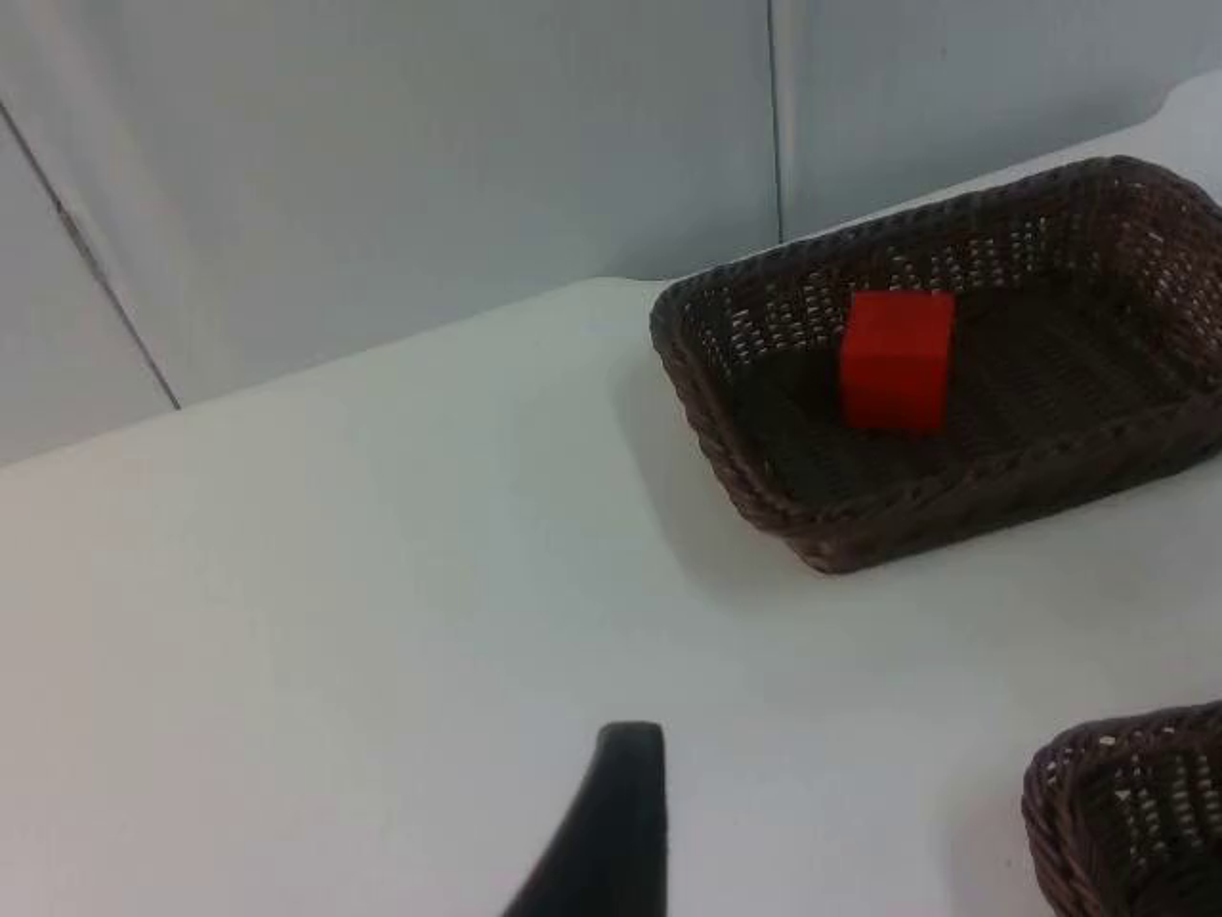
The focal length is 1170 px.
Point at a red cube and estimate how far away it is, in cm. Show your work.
Position in the image: (898, 335)
Edges: (892, 428), (899, 292)
Apparent span = sqrt((899 - 892)^2 + (428 - 292)^2) = 136 px
True span: about 6.7 cm
Depth = focal length * true span / apparent span = 1170 * 6.7 / 136 = 57.6 cm
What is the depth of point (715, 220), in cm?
74.5
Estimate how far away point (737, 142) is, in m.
0.710
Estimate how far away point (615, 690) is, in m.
0.532
